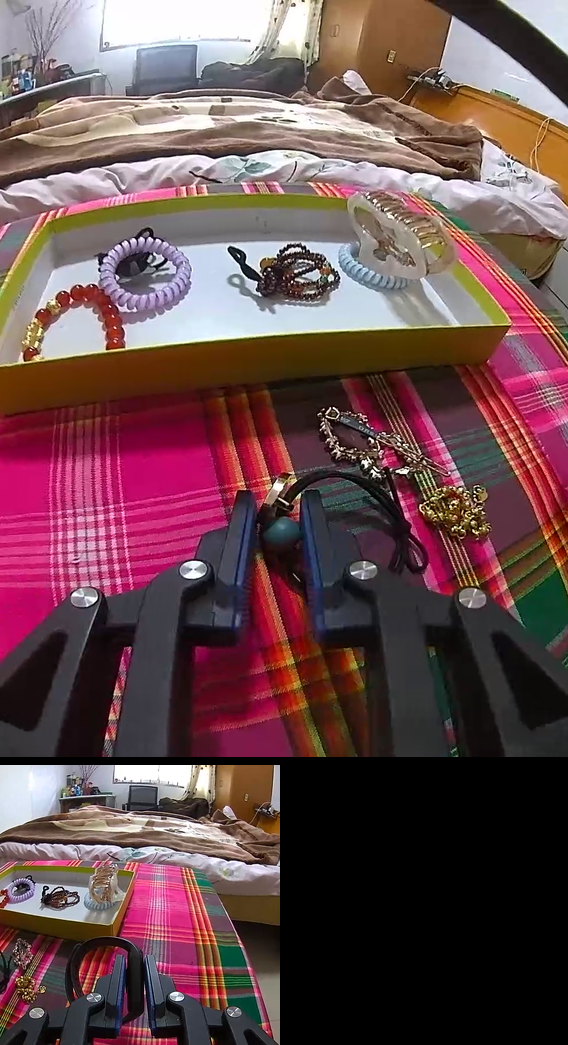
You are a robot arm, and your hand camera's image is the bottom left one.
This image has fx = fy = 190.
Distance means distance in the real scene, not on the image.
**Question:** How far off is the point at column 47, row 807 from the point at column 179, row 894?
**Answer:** I'd say 244.7 centimetres.

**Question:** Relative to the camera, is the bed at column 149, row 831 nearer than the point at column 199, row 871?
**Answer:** no

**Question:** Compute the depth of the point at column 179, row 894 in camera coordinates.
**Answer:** Approximately 33.4 centimetres.

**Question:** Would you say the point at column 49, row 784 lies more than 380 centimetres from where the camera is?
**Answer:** no

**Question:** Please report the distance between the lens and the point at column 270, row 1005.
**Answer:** 60.1 centimetres, roughly.

